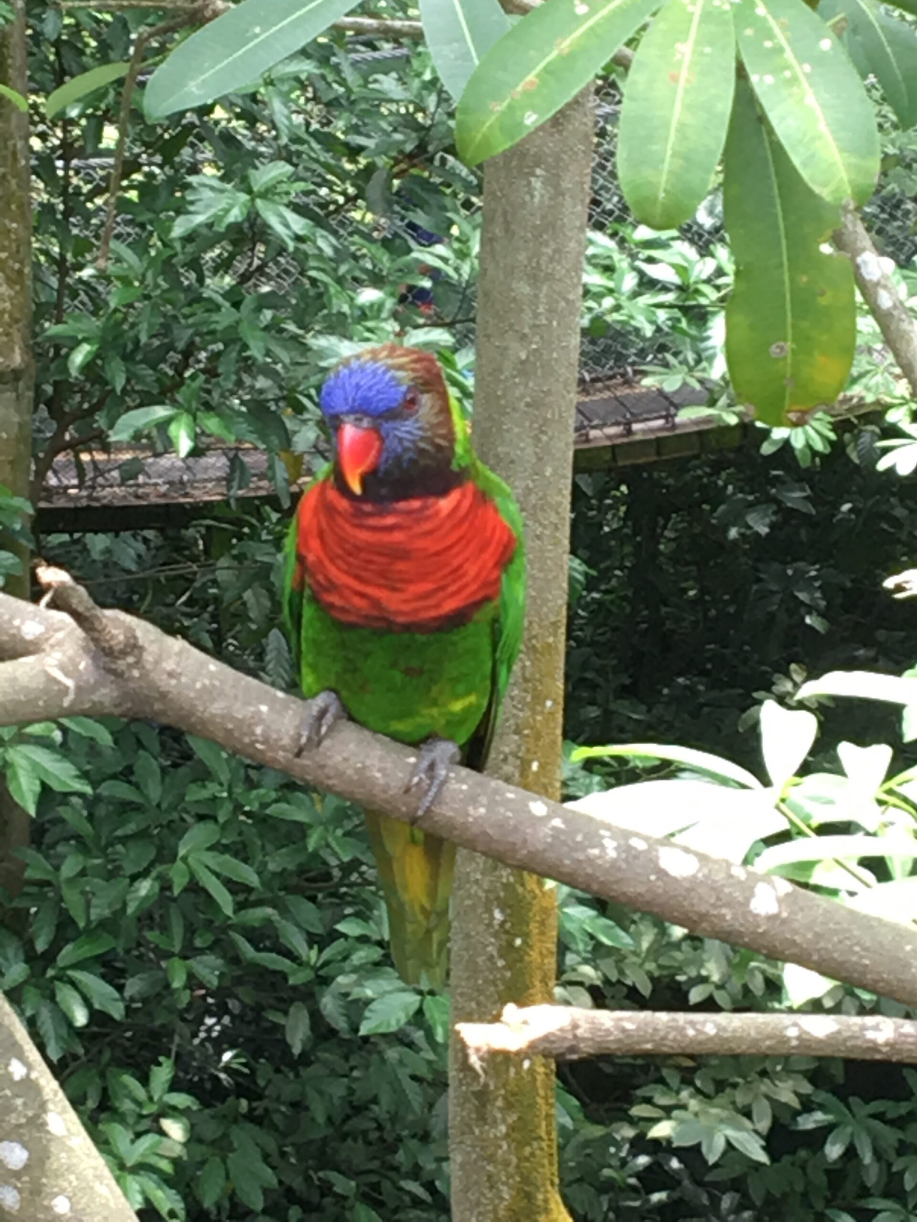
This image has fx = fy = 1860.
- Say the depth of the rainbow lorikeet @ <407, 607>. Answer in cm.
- It's about 73.0 centimetres away.
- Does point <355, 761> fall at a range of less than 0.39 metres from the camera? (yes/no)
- no
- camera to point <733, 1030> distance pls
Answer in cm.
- Approximately 64.2 centimetres.
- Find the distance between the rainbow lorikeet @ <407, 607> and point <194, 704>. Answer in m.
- About 0.139 metres.
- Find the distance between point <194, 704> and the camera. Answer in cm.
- 61.4 centimetres, roughly.
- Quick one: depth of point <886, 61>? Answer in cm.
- Roughly 58.5 centimetres from the viewpoint.
